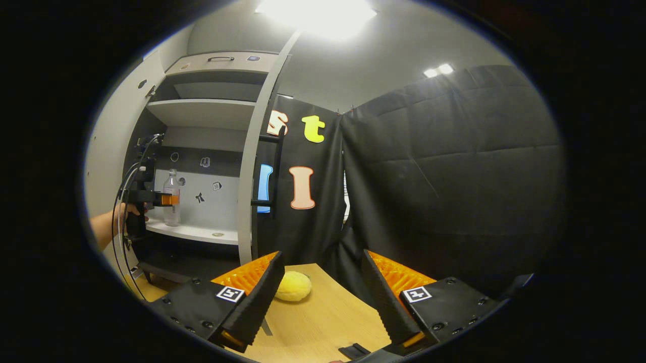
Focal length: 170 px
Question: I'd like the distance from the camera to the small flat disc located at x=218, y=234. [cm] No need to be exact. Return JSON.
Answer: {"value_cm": 41}

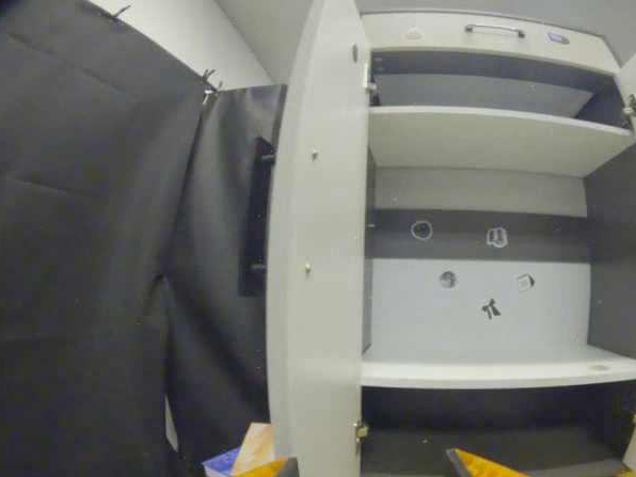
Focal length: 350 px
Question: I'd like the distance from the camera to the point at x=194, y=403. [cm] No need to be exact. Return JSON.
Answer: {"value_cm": 91}

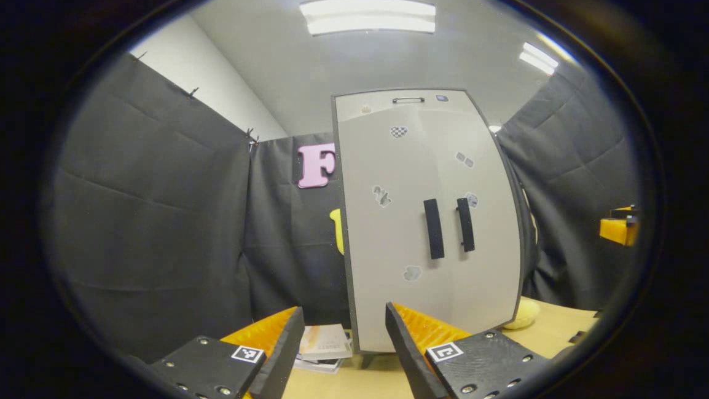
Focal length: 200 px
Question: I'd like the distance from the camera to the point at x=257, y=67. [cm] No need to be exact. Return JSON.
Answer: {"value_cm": 171}

